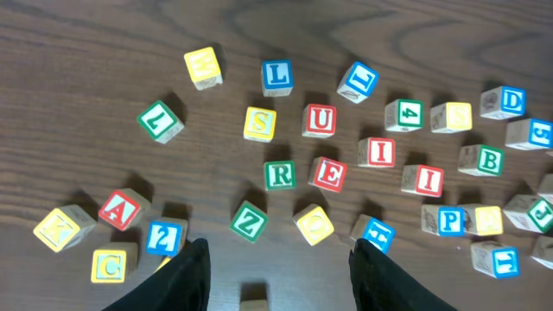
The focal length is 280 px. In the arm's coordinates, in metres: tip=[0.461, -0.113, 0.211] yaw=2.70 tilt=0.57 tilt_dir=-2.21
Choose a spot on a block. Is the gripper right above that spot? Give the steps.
Block: pixel (67, 224)
Spot straight below the gripper: (252, 208)
Offset right in the image ≈ -0.172 m
Offset up in the image ≈ -0.015 m
Image right, in the arm's axes = (cos(yaw), sin(yaw)) = (cos(2.70), sin(2.70)) = (-0.904, 0.427)
Image up, in the arm's axes = (-sin(yaw), cos(yaw)) = (-0.427, -0.904)
Move = offset right * image right + offset up * image up = -0.172 * (-0.904, 0.427) + (-0.015) * (-0.427, -0.904) = (0.162, -0.060) m
Goal = tip + move = (0.461, -0.113) + (0.162, -0.060) = (0.623, -0.173) m
Distance to move = sqrt(0.162^2 + (-0.060)^2) = 0.173 m
Lined up (within 0.02 m)? 0.173 >= 0.02, so no
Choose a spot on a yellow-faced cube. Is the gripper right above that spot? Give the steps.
Yellow-faced cube: pixel (260, 123)
Spot straight below the gripper: (252, 208)
Offset right in the image ≈ 0.005 m
Offset up in the image ≈ 0.084 m
Image right, in the arm's axes = (cos(yaw), sin(yaw)) = (cos(2.70), sin(2.70)) = (-0.904, 0.427)
Image up, in the arm's axes = (-sin(yaw), cos(yaw)) = (-0.427, -0.904)
Move = offset right * image right + offset up * image up = 0.005 * (-0.904, 0.427) + 0.084 * (-0.427, -0.904) = (-0.040, -0.074) m
Goal = tip + move = (0.461, -0.113) + (-0.040, -0.074) = (0.421, -0.187) m
Distance to move = sqrt((-0.040)^2 + (-0.074)^2) = 0.084 m
Lined up (within 0.02 m)? 0.084 >= 0.02, so no
